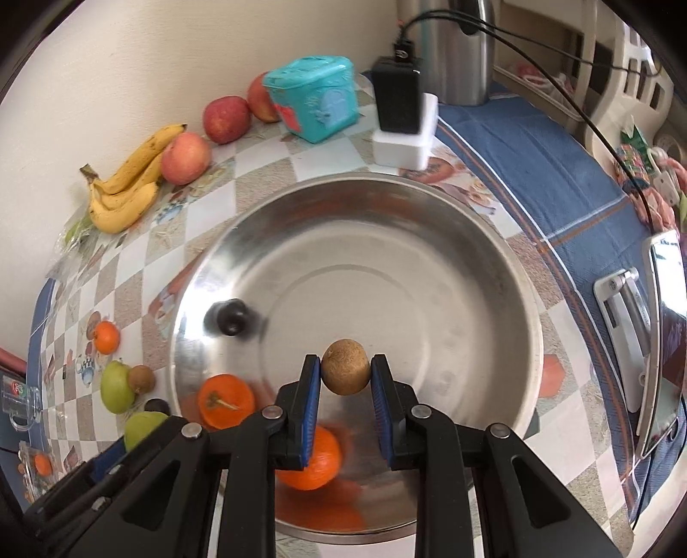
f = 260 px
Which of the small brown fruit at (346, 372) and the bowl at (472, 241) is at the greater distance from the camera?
bowl
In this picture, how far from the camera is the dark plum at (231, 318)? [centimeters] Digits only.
16.5
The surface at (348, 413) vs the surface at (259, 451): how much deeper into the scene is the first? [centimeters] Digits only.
8.5
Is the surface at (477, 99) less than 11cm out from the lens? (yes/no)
No
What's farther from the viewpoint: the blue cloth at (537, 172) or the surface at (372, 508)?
blue cloth at (537, 172)
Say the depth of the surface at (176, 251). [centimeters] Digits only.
23.1
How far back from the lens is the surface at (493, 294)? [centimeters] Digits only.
13.7
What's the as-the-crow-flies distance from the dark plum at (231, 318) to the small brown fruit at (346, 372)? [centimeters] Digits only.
9.6
